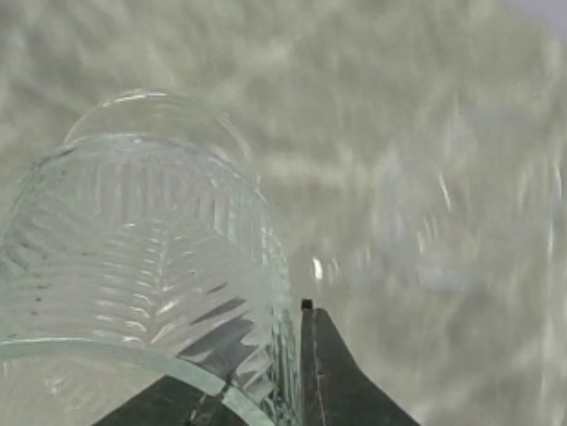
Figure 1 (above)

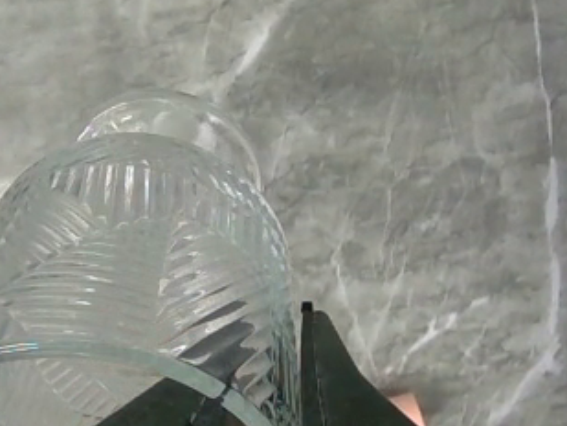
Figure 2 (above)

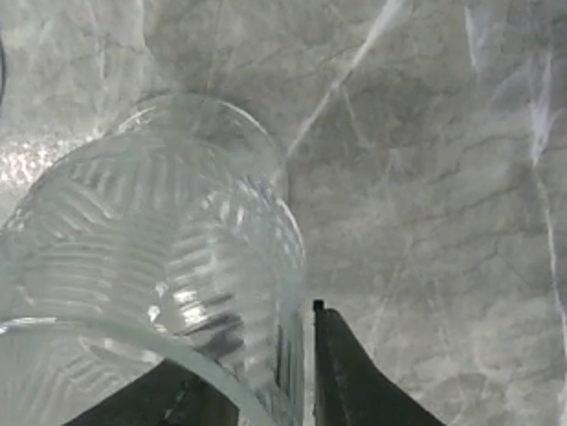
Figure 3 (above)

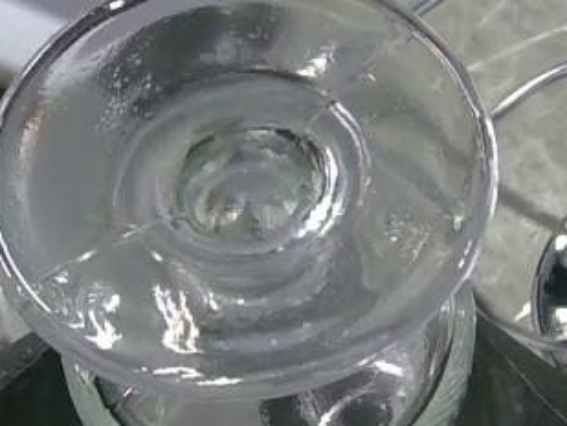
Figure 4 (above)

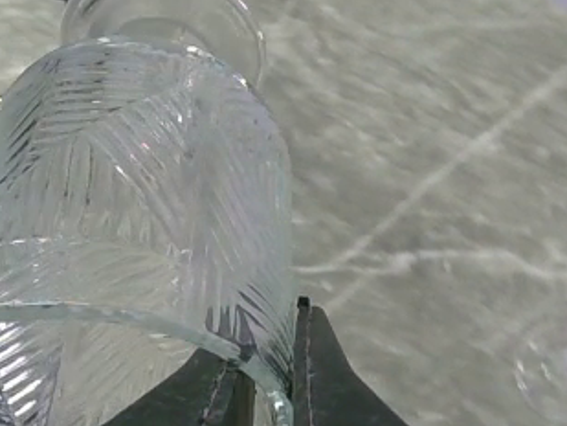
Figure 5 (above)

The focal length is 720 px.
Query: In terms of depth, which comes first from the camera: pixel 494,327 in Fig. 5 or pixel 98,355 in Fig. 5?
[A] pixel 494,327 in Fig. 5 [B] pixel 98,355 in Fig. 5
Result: B
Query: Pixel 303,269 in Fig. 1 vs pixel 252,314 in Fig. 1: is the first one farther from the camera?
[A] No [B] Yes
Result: B
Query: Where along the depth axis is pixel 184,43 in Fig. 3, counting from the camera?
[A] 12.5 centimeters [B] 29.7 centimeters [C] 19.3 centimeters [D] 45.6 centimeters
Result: C
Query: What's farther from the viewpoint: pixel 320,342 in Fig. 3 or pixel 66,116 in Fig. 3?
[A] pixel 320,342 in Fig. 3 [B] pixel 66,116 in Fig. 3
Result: B
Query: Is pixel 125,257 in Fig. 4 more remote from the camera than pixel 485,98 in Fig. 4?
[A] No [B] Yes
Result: A
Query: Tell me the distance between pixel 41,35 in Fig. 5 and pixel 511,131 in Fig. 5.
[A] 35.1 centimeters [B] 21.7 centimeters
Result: A
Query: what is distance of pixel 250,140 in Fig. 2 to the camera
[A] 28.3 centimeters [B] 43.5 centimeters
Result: A
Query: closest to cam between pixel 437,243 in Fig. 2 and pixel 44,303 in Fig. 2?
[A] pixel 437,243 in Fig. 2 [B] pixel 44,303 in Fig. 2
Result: B
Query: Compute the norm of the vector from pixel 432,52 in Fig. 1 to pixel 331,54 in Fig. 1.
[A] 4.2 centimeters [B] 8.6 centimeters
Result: B
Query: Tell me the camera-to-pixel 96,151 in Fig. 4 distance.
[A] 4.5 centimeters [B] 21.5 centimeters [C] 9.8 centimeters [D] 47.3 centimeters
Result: C
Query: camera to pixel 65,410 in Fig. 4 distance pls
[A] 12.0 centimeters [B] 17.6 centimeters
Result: A
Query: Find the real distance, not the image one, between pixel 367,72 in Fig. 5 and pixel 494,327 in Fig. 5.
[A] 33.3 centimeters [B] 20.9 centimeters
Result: B
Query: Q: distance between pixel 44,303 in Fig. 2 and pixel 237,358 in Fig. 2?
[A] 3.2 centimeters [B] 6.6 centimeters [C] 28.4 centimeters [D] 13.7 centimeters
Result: A
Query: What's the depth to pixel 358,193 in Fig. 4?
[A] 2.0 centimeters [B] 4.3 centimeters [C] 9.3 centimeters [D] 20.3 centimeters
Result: C
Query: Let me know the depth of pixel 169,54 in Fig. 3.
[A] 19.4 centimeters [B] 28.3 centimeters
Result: A
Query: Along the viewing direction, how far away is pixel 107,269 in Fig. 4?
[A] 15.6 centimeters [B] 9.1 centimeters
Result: B
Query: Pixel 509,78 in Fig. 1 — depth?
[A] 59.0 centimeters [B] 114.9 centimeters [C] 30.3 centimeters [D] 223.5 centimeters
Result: A
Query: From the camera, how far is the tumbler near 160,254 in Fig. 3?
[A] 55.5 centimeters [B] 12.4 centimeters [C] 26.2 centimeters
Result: B
